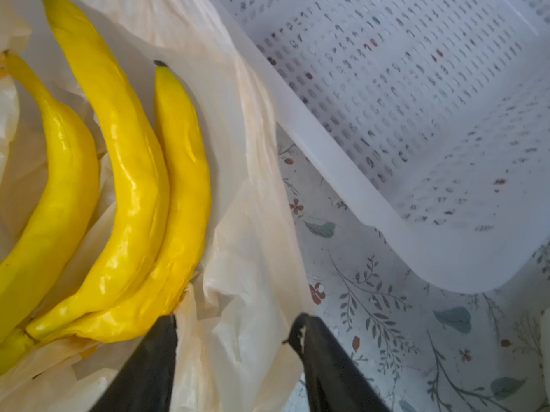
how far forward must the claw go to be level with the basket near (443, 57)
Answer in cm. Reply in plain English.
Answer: For the fingertips to be even with the basket near (443, 57), the arm must advance 24.3 cm.
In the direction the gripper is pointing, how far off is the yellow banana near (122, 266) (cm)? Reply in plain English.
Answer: Along the gripper's pointing direction, the yellow banana near (122, 266) lies ahead of the fingertips by 6.6 cm.
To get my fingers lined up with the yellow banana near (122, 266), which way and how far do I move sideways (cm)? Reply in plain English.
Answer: Laterally, the yellow banana near (122, 266) lies away from the gripper tips by 7.3 cm to the left.
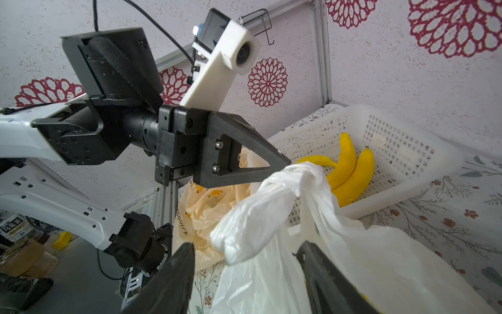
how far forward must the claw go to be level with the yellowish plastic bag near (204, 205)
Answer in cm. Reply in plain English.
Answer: For the fingertips to be even with the yellowish plastic bag near (204, 205), the arm must advance 25.2 cm.
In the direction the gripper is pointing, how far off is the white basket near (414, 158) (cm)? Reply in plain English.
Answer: Along the gripper's pointing direction, the white basket near (414, 158) lies ahead of the fingertips by 25.7 cm.
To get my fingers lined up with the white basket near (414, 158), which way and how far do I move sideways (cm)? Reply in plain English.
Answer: Laterally, the white basket near (414, 158) lies away from the gripper tips by 33.6 cm to the right.
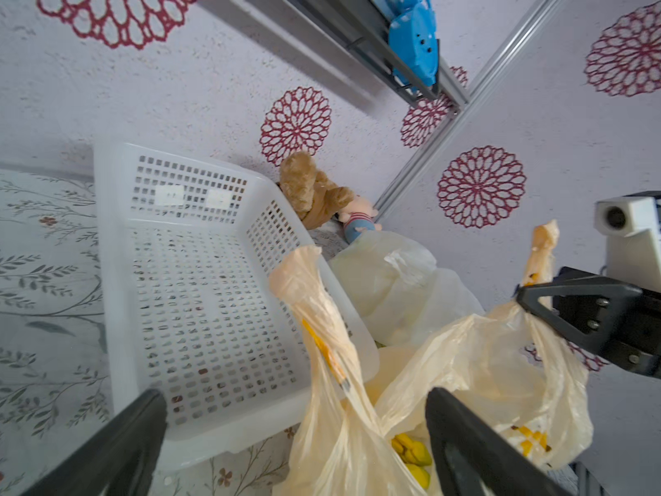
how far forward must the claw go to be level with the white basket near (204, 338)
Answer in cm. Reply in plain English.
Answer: For the fingertips to be even with the white basket near (204, 338), the arm must advance 18.8 cm.
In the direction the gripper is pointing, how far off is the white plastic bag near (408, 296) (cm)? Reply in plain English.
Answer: Along the gripper's pointing direction, the white plastic bag near (408, 296) lies ahead of the fingertips by 31.0 cm.
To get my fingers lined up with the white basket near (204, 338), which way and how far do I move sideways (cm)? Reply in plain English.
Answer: Laterally, the white basket near (204, 338) lies away from the gripper tips by 11.7 cm to the left.
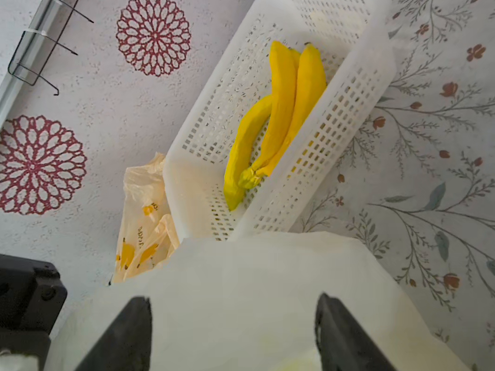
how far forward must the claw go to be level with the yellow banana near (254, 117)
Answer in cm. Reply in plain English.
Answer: For the fingertips to be even with the yellow banana near (254, 117), the arm must advance 41.2 cm.
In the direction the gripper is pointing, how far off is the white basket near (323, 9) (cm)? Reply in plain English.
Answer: Along the gripper's pointing direction, the white basket near (323, 9) lies ahead of the fingertips by 37.7 cm.
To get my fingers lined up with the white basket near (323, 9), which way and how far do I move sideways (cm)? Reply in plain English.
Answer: Laterally, the white basket near (323, 9) lies away from the gripper tips by 11.4 cm to the right.
